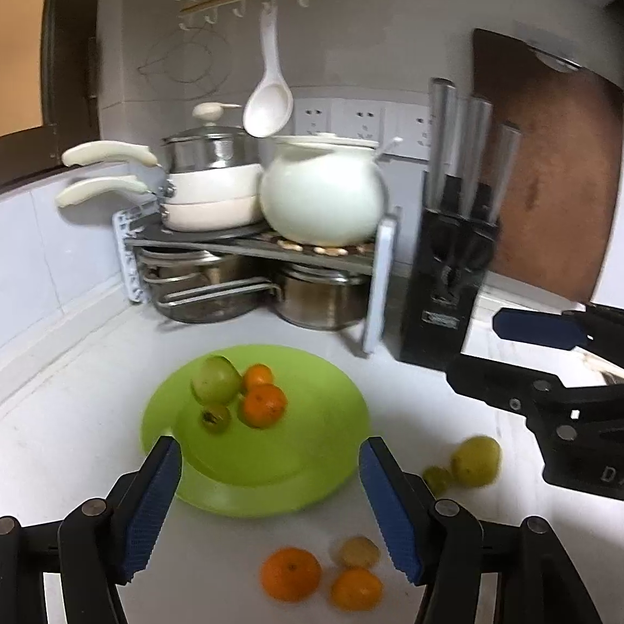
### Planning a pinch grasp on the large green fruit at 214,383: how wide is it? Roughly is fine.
5 cm.

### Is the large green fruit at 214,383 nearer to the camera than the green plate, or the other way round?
The green plate.

